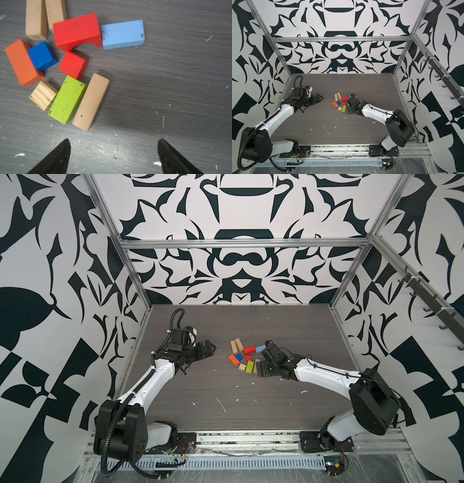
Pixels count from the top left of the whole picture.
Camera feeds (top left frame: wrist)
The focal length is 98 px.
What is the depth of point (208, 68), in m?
0.139
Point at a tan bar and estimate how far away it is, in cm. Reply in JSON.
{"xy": [91, 102], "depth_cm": 13.4}
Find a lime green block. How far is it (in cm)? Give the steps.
Location: (67, 99)
Opposite edges: (57, 120), (78, 80)
Size in the image = sqrt((78 - 57)**2 + (120 - 80)**2) = 45 px
Real size ~ 6.0 cm
Depth = focal length * real size / size in the image = 98 * 6.0 / 45 = 13.1 cm
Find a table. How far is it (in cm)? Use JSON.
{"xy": [191, 75], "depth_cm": 14.0}
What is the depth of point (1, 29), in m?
0.167
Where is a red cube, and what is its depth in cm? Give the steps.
Location: (73, 65)
Opposite edges: (68, 75), (78, 56)
Size in the image = sqrt((78 - 68)**2 + (75 - 56)**2) = 21 px
Real size ~ 2.9 cm
Depth = focal length * real size / size in the image = 98 * 2.9 / 21 = 13.5 cm
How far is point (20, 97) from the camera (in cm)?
15.9
